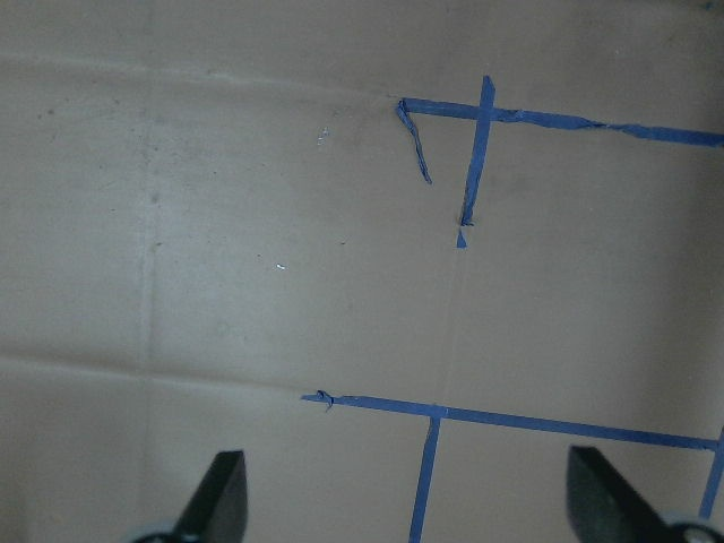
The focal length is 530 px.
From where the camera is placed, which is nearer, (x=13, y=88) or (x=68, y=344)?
(x=13, y=88)

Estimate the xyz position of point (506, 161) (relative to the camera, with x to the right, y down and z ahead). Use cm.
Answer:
(10.7, -8.3, 39.7)

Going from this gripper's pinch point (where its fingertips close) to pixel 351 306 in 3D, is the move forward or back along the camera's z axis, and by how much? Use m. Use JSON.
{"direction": "forward", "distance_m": 0.264}

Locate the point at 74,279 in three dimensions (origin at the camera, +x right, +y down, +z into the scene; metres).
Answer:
(-0.236, 0.007, 0.428)

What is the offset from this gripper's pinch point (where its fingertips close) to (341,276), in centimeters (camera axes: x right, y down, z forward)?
(-3.0, -5.4, 25.9)

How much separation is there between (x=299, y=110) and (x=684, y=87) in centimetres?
28.3

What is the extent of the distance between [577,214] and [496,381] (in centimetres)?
14.8

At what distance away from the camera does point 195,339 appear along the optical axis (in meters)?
0.435

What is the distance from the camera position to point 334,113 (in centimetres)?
39.5

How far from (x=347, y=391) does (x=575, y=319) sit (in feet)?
0.633

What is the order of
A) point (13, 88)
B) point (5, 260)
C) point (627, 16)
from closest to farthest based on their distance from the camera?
point (627, 16) → point (13, 88) → point (5, 260)

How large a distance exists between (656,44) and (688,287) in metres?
0.184

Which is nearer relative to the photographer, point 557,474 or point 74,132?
point 74,132

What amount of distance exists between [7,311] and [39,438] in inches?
4.56

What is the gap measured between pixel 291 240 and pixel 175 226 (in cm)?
9.2

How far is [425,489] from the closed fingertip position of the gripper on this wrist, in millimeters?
324

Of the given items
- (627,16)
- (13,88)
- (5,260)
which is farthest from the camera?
(5,260)

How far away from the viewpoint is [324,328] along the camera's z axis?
1.406 ft

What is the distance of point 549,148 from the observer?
0.394 metres

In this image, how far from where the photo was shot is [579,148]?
39.3 cm

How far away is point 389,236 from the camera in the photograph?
411 mm

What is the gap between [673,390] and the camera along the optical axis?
42.7cm

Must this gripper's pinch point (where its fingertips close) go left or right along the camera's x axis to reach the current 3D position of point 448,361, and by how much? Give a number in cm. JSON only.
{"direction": "right", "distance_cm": 5.7}

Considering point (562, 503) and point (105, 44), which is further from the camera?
point (562, 503)

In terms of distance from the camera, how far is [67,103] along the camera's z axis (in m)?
0.400

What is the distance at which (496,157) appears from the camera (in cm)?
39.6

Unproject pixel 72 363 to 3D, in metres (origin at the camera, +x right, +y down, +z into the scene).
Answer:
(-0.246, 0.078, 0.443)
